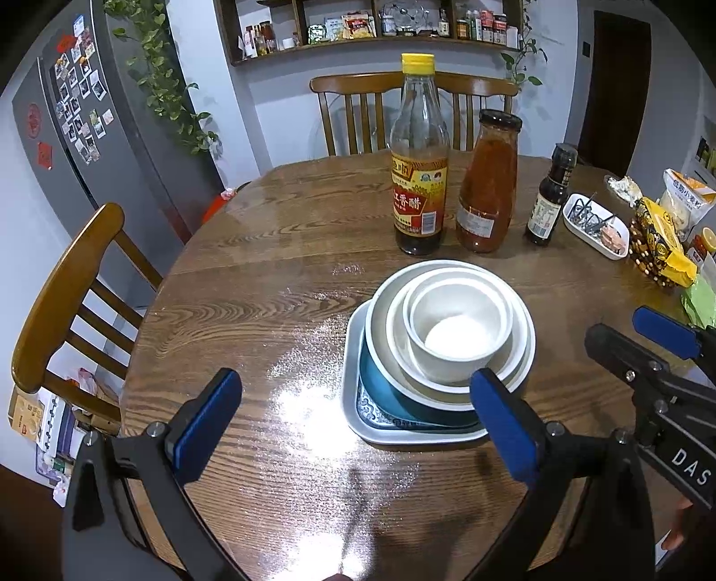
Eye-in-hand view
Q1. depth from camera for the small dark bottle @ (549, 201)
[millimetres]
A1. 293 millimetres

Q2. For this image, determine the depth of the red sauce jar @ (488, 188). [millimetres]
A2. 274 millimetres

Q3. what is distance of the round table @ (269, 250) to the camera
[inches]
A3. 15.8 inches

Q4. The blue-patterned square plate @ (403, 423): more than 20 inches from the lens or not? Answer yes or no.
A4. no

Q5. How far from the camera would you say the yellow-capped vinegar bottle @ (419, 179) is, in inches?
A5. 10.5 inches

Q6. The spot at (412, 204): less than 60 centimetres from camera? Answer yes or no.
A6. yes

